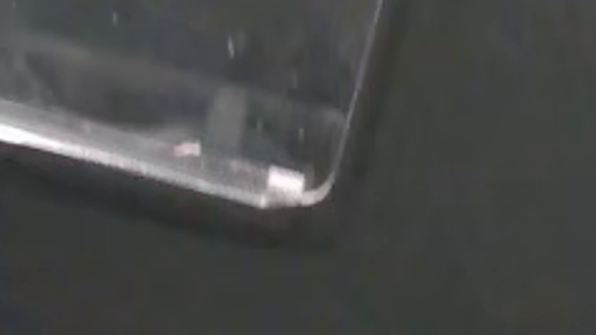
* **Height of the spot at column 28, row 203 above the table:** 0 centimeters
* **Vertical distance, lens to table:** 28 centimeters
